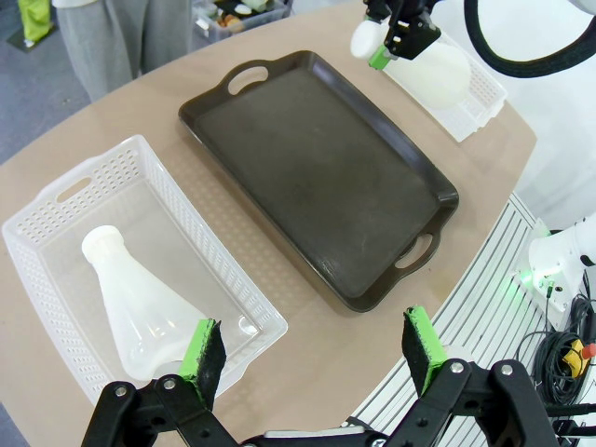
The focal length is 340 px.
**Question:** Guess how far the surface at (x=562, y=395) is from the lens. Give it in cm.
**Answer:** Looks like 57.4 centimeters.

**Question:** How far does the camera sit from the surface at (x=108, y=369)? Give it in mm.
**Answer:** Maybe 332 millimeters.

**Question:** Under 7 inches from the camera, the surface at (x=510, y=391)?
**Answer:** Yes.

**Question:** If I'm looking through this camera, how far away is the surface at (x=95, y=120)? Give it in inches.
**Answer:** Its depth is about 17.3 inches.

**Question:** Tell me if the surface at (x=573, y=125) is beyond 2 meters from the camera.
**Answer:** No.

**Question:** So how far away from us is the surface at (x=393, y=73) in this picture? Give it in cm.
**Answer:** I'd say 60.8 centimeters.

